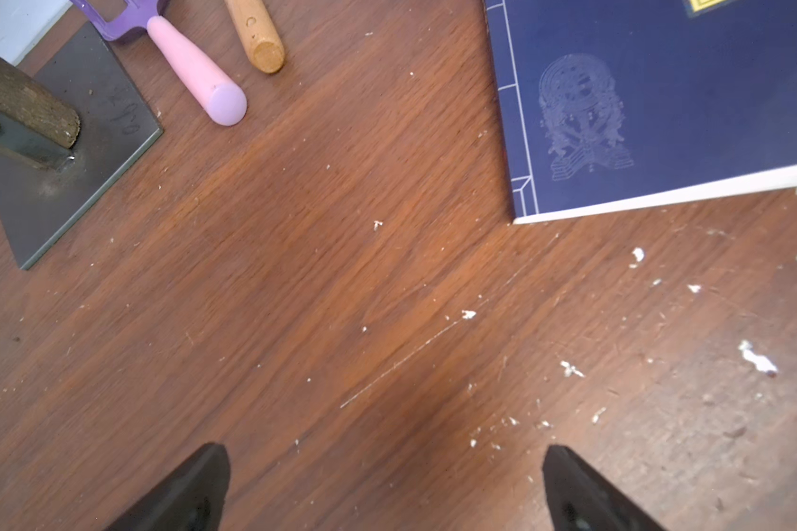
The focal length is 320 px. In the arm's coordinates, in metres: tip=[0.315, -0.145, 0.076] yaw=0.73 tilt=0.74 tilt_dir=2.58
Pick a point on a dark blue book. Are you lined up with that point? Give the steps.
Dark blue book: at (668, 69)
Where the gripper would land if it went straight down: (418, 409)
Gap right in the picture ~ 0.125 m
Gap up in the picture ~ 0.147 m
Picture right, in the arm's axes = (cos(yaw), sin(yaw)) = (cos(0.73), sin(0.73)) = (0.745, 0.667)
Picture up, in the arm's axes = (-sin(yaw), cos(yaw)) = (-0.667, 0.745)
Move = gap right * picture right + gap up * picture up = 0.125 * (0.745, 0.667) + 0.147 * (-0.667, 0.745) = (-0.005, 0.193) m
Target = tip + move = (0.315, -0.145) + (-0.005, 0.193) = (0.310, 0.048) m
Length of the move = sqrt((-0.005)**2 + 0.193**2) = 0.193 m
Lined up (within 0.02 m)? 0.193 >= 0.02, so no
